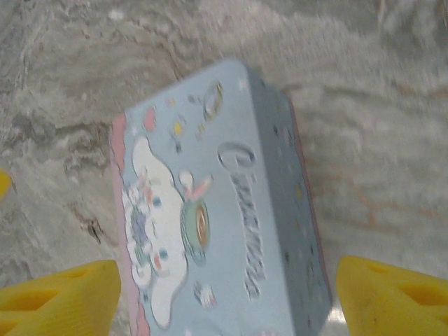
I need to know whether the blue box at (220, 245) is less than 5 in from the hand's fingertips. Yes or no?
yes
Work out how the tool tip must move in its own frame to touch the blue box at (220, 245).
left: 0.1 in, then down: 1.3 in, then forward: 2.0 in
